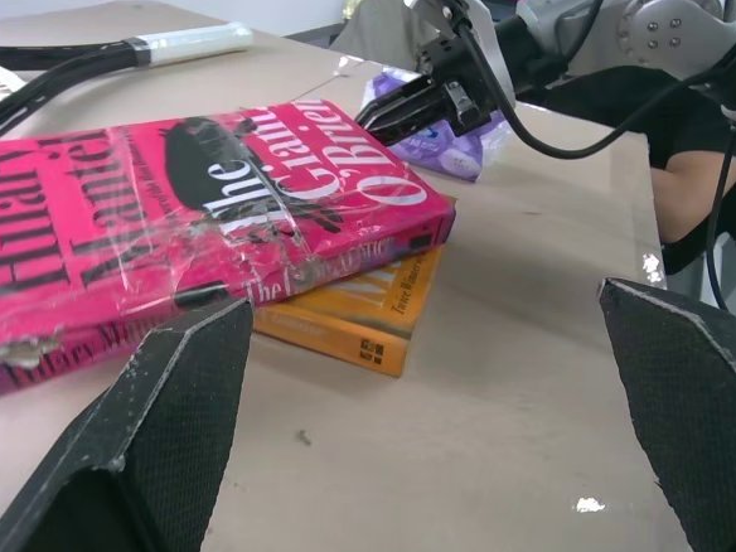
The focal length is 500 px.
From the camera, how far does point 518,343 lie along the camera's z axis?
27.6 cm

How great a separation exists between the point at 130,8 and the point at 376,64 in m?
0.35

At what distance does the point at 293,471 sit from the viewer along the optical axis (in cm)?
19.4

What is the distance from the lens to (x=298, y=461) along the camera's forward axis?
198mm

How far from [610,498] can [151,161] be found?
0.907ft

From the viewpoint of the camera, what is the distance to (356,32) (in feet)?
2.65

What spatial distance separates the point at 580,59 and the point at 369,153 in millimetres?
147

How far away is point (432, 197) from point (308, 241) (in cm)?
7.9

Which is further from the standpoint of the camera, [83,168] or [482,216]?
[482,216]

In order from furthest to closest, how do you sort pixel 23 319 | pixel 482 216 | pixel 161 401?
pixel 482 216, pixel 23 319, pixel 161 401

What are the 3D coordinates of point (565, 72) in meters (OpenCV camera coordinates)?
(0.127, -0.131, 0.318)

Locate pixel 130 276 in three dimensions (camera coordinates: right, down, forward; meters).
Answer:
(-0.096, 0.000, 0.205)

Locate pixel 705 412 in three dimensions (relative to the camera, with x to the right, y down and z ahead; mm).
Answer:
(47, 19, 68)

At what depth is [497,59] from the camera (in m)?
0.28

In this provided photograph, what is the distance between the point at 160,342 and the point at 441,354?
201mm

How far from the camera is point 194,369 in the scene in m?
0.07

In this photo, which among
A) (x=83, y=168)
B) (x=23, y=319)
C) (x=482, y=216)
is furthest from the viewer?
(x=482, y=216)

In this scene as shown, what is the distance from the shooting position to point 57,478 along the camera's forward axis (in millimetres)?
55

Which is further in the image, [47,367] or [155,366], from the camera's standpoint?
[47,367]

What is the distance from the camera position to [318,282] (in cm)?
24.3

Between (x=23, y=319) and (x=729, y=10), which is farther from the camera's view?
(x=729, y=10)

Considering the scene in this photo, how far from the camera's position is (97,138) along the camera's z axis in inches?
11.16
